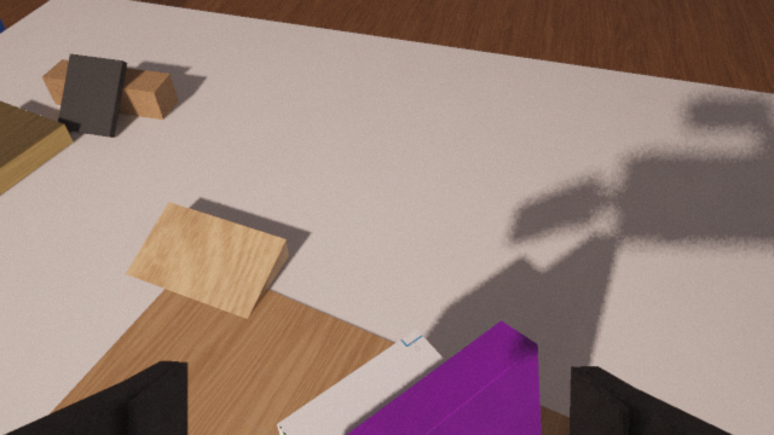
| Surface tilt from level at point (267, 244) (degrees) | 18 |
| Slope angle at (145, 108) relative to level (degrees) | 90 |
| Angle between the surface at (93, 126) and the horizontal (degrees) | 42 |
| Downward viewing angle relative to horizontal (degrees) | 47 |
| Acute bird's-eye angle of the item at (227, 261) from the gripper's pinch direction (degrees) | 21 |
